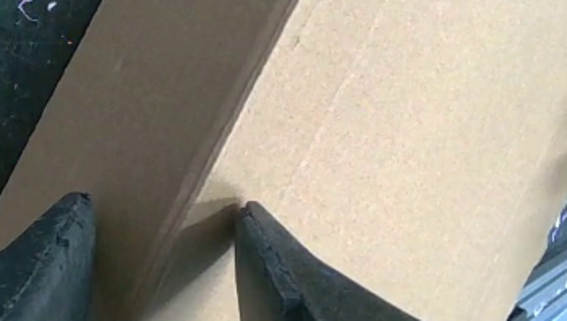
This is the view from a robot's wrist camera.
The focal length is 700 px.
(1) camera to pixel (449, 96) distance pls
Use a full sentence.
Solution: The distance between the lens and pixel (449, 96) is 20.9 cm.
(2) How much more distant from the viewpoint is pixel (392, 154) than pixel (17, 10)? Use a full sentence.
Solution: Pixel (392, 154) sits deeper in the scene than pixel (17, 10), by 3.8 cm.
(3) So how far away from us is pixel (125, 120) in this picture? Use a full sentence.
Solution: The range from the camera to pixel (125, 120) is 14.7 cm.
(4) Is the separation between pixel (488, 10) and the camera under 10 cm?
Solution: Nope
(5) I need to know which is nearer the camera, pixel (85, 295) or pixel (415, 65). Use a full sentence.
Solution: Looking at pixel (85, 295) and pixel (415, 65), what sits nearer the lens is pixel (85, 295).
